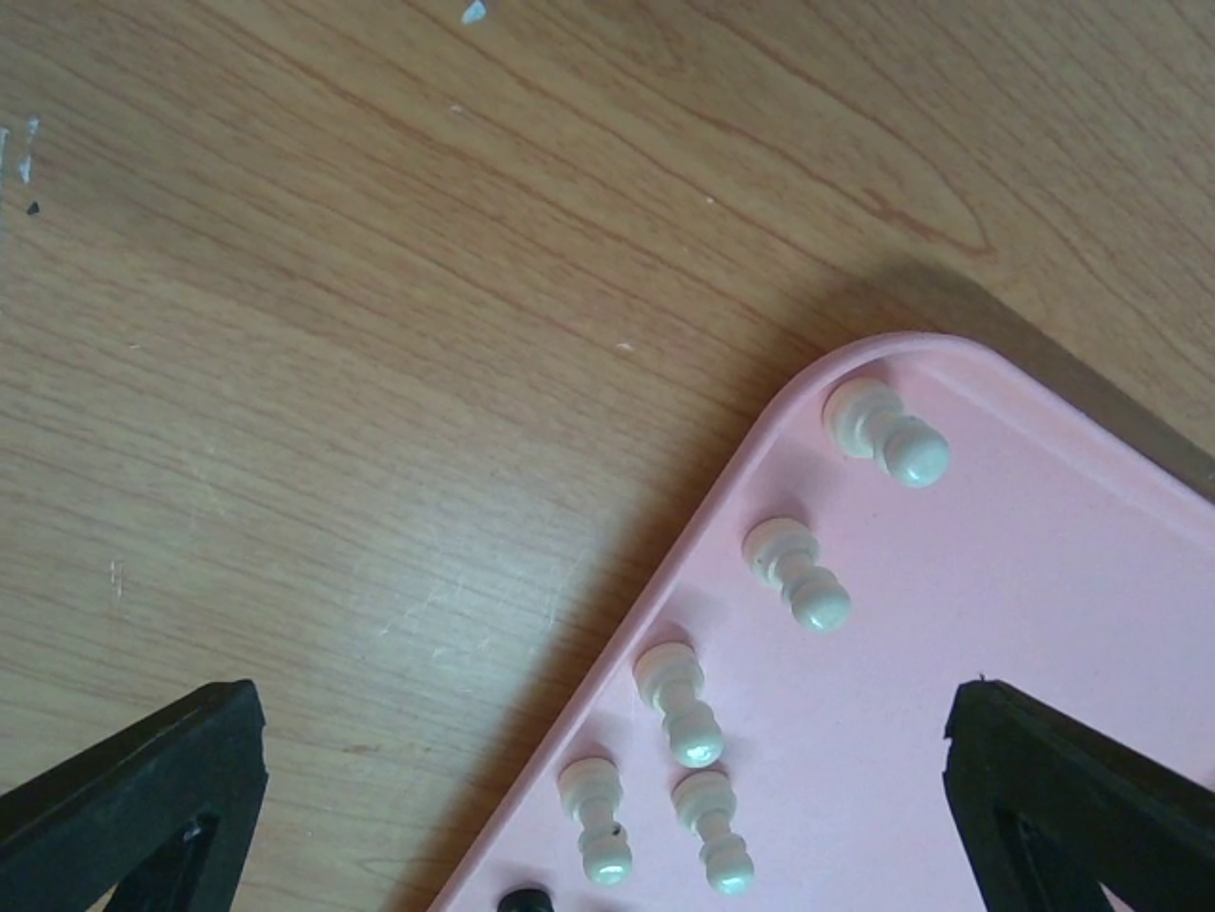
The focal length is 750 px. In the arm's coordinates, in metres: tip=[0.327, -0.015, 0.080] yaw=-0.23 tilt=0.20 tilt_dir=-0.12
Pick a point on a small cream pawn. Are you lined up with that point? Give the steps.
Small cream pawn: pixel (669, 673)
Going straight down, the gripper lands at: (542, 496)
Gap right in the picture: about 0.026 m
Gap up in the picture: about -0.042 m
Picture right, in the arm's axes = (cos(yaw), sin(yaw)) = (cos(-0.23), sin(-0.23)) = (0.974, -0.228)
Picture up, in the arm's axes = (-sin(yaw), cos(yaw)) = (0.228, 0.974)
Move = gap right * picture right + gap up * picture up = 0.026 * (0.974, -0.228) + (-0.042) * (0.228, 0.974) = (0.016, -0.047) m
New position = tip + move = (0.327, -0.015) + (0.016, -0.047) = (0.343, -0.062) m
Length of the move = sqrt(0.016^2 + (-0.047)^2) = 0.050 m
Lined up (within 0.02 m)? 0.050 >= 0.02, so no
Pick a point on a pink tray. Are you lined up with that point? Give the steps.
Pink tray: pixel (1048, 570)
Going straight down, the gripper lands at: (542, 496)
Gap right in the picture: about 0.128 m
Gap up in the picture: about -0.032 m
Picture right, in the arm's axes = (cos(yaw), sin(yaw)) = (cos(-0.23), sin(-0.23)) = (0.974, -0.228)
Picture up, in the arm's axes = (-sin(yaw), cos(yaw)) = (0.228, 0.974)
Move = gap right * picture right + gap up * picture up = 0.128 * (0.974, -0.228) + (-0.032) * (0.228, 0.974) = (0.117, -0.060) m
New position = tip + move = (0.327, -0.015) + (0.117, -0.060) = (0.444, -0.075) m
Length of the move = sqrt(0.117^2 + (-0.060)^2) = 0.131 m
Lined up (within 0.02 m)? 0.131 >= 0.02, so no
